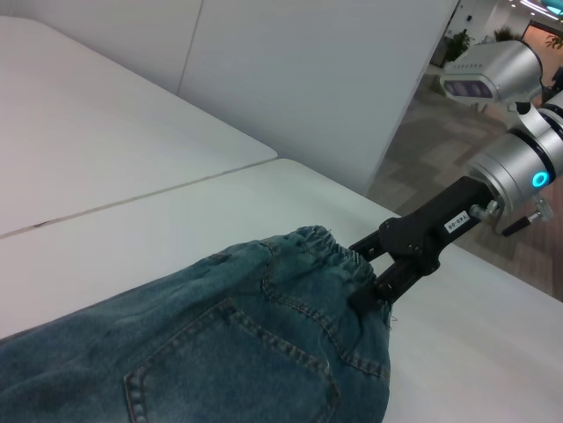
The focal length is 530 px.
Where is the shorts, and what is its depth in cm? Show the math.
Location: (230, 352)
Edges: (43, 324), (389, 324)
Apparent size = 389 - 43 = 346 px
True size ≈ 25.2 cm
Depth = focal length * true size / apparent size = 530 * 25.2 / 346 = 38.6 cm
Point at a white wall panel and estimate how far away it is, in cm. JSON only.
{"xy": [308, 79], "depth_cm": 83.5}
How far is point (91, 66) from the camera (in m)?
0.892
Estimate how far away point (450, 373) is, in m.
0.469
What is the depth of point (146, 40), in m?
0.926
